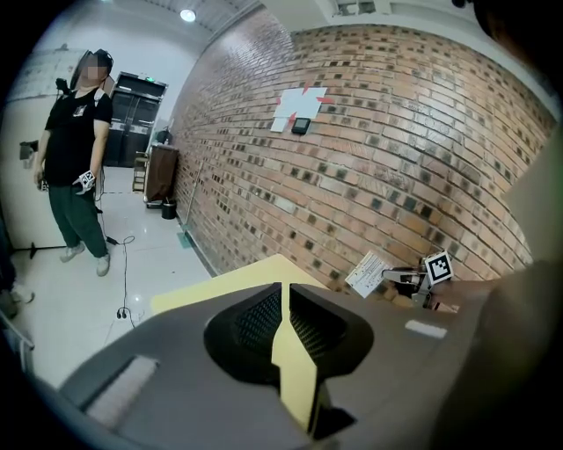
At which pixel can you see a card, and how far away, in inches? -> 369,274, 14.0 inches
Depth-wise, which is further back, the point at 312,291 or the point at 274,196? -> point at 274,196
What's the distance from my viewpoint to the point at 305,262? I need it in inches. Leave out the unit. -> 25.6
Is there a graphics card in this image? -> no
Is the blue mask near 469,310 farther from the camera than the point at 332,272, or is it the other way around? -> no blue mask visible
